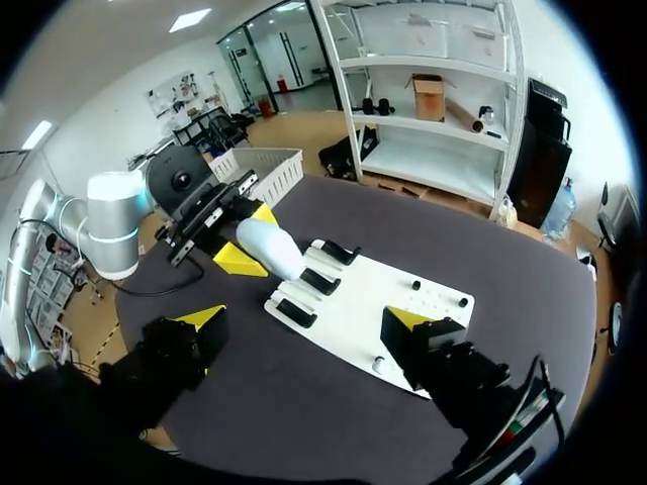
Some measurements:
(1) Is distance camera to the spot at pixel column 393, row 321 smaller than 40 millimetres? Reply YES or NO.
Solution: NO
(2) Is distance camera to the case @ column 268, row 249 smaller than 330 millimetres? Reply YES or NO.
Solution: YES
(3) Is distance camera to the board @ column 355, row 313 smaller than 700 millimetres? Reply YES or NO.
Solution: YES
(4) Is distance camera to the spot at pixel column 430, row 72 smaller than 600 millimetres? Reply YES or NO.
Solution: NO
(5) Is distance camera to the spot at pixel column 222, row 375 smaller than 500 millimetres? Reply YES or NO.
Solution: YES
